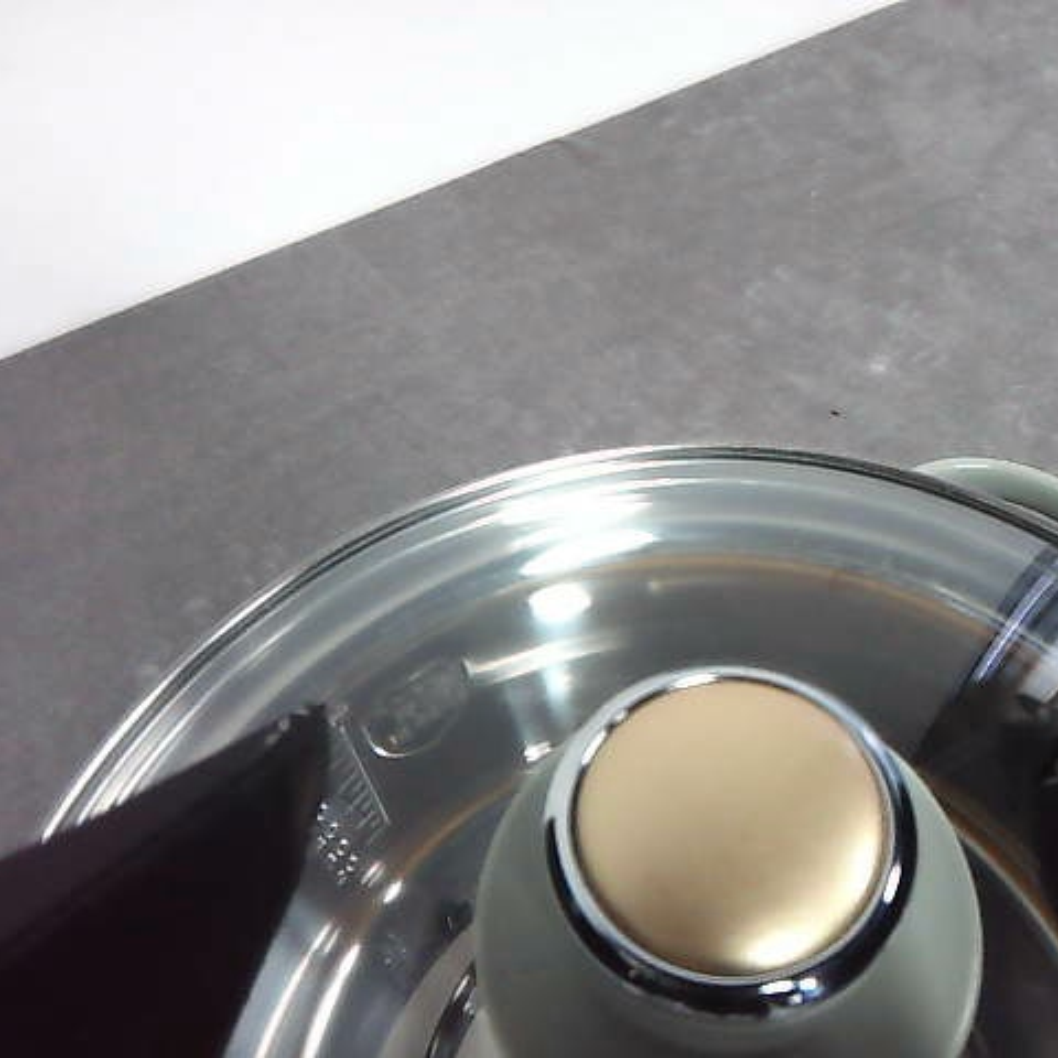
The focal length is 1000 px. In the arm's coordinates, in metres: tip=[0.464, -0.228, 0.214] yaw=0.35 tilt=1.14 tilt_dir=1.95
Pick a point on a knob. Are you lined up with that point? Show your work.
Knob: pixel (730, 847)
Where the gripper would land, going straight down: (669, 736)
Error right in the image ≈ 0.007 m
Error up in the image ≈ -0.015 m
Image right, in the arm's axes = (cos(yaw), sin(yaw)) = (cos(0.35), sin(0.35)) = (0.939, 0.343)
Image up, in the arm's axes = (-sin(yaw), cos(yaw)) = (-0.343, 0.939)
Move = error right * image right + error up * image up = 0.007 * (0.939, 0.343) + (-0.015) * (-0.343, 0.939) = (0.012, -0.012) m
Goal = tip + move = (0.464, -0.228) + (0.012, -0.012) = (0.476, -0.240) m
Length of the move = sqrt(0.012^2 + (-0.012)^2) = 0.017 m
Lined up (within 0.02 m)? 0.017 < 0.02, so yes
